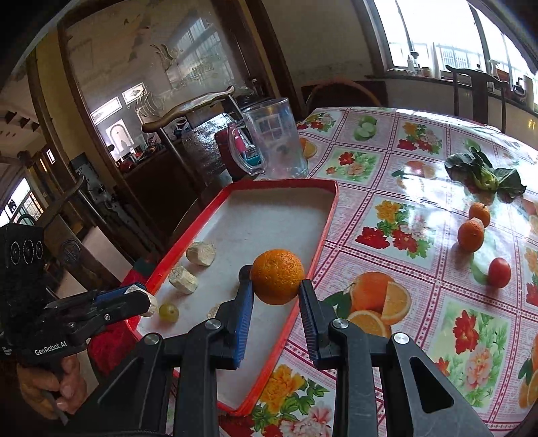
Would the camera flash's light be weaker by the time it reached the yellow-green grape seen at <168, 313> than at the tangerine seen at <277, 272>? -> yes
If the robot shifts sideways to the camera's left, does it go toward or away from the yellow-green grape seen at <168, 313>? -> toward
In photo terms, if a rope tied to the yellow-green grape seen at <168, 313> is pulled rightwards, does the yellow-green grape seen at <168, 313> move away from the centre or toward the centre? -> toward the centre
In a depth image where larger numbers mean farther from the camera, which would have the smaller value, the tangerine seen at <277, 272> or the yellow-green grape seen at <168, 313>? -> the tangerine
